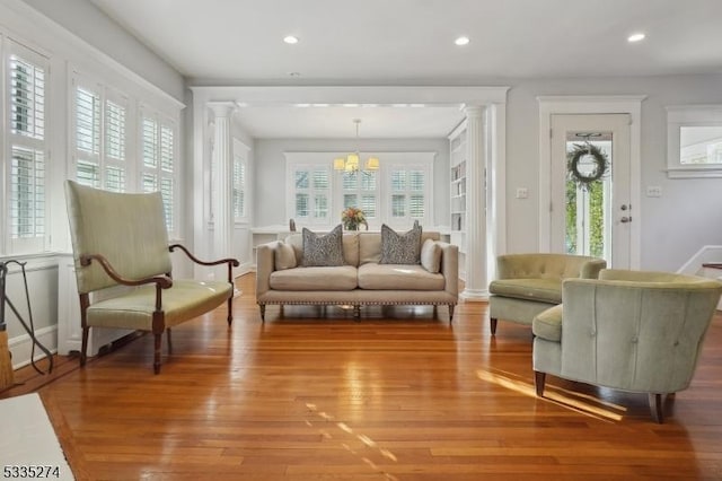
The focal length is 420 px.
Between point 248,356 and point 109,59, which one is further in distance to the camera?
point 109,59

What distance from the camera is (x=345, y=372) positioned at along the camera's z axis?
267 centimetres

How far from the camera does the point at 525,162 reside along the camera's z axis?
16.3 ft

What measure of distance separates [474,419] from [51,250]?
3071 mm

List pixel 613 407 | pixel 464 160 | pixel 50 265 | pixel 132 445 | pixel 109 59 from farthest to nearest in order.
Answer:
pixel 464 160, pixel 109 59, pixel 50 265, pixel 613 407, pixel 132 445

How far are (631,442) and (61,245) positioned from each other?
3.74 m

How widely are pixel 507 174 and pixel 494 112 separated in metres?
0.76

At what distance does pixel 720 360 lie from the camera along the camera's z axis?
290 centimetres

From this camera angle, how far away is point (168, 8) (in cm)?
341

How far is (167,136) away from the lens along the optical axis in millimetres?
4645

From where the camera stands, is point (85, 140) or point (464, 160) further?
point (464, 160)

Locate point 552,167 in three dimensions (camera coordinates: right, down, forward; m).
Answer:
(2.27, -0.86, 4.95)

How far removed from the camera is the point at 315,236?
180 inches

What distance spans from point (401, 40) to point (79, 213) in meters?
3.07

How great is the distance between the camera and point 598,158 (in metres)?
4.96

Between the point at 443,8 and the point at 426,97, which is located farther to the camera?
the point at 426,97

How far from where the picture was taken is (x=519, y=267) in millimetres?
3672

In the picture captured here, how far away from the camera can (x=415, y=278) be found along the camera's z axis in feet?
13.2

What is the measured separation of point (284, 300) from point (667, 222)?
4.53m

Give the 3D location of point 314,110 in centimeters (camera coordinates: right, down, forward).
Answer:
(-71, -197, 629)

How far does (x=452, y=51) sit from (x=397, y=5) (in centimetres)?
110

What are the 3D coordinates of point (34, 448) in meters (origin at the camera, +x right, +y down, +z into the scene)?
(-1.24, 0.79, 1.58)

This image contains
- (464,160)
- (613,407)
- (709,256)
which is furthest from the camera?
(464,160)
